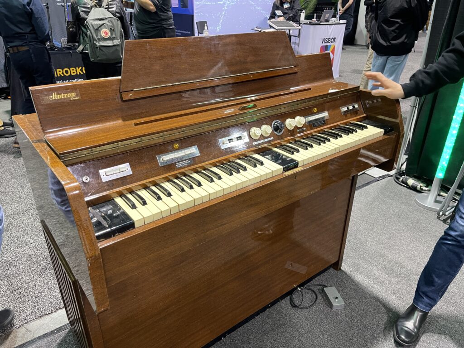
Which is nearer to the camera, would you say: the keyboard of white and black keys or the black cable on floor near (302, 296)? Reply in plain English.
Answer:
the keyboard of white and black keys
Which has the larger depth value, the hinged wooden lid near (203, 61) or the wooden side panel near (62, 209)? Reply in plain English.
Answer:
The more distant is the hinged wooden lid.
How far does the metal label plate near (177, 156) lie from the point of view of this shot (feet)? Reply in plain English.
Answer:
Approximately 5.1 ft.
Can you estimate how far the wooden side panel near (62, 209) is from the black cable on floor near (302, 296) (feet)? Reply in plain English.
Answer:
~4.2 ft
